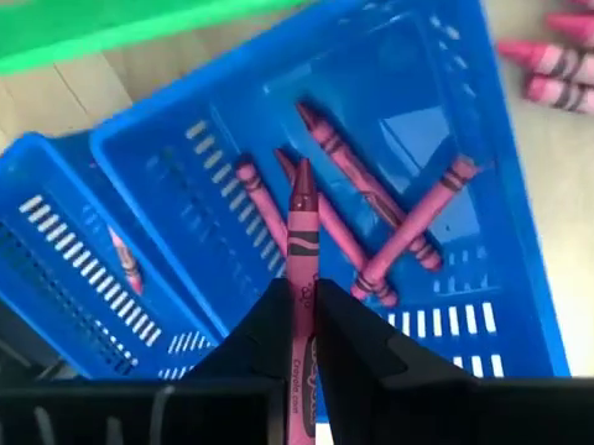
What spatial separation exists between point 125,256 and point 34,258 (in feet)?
0.159

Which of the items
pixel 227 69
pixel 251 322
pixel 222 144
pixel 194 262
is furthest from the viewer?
pixel 222 144

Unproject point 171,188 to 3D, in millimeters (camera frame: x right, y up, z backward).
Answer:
(-47, 13, -146)

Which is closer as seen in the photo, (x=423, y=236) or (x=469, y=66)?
(x=469, y=66)

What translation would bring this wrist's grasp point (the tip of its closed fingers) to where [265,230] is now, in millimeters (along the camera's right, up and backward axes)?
(-18, 15, -81)

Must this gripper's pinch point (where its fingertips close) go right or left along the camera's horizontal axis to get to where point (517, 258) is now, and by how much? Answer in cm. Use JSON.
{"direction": "right", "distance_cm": 5.9}

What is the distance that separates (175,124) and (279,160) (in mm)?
46

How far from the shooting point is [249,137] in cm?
17.0

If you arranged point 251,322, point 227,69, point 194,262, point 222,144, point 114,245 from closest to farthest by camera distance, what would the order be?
1. point 251,322
2. point 227,69
3. point 194,262
4. point 222,144
5. point 114,245

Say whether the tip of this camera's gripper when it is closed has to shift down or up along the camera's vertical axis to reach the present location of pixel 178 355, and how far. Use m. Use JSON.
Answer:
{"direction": "down", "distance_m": 0.063}

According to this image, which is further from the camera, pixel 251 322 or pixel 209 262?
pixel 209 262

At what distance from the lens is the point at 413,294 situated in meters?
0.192

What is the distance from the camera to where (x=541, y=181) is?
0.499 feet

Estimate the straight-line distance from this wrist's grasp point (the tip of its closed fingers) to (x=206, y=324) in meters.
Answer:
0.071

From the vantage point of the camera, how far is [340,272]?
0.198m

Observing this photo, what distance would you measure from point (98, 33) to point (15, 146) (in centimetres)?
6.2

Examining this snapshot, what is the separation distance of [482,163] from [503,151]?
0.049 m

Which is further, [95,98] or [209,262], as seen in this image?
[95,98]

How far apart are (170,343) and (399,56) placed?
0.701 feet

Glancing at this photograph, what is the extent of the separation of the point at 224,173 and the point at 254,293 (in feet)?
0.177

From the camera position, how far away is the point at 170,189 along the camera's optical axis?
14.6 centimetres

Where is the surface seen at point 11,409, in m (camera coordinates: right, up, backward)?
(-0.025, -0.016, -0.033)

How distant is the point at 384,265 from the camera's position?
0.561ft

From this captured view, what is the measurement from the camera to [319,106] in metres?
0.155

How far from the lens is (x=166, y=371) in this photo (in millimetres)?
239

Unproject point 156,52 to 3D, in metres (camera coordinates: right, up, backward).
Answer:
(-0.059, 0.071, -0.163)

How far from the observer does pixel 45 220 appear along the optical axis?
0.714 ft
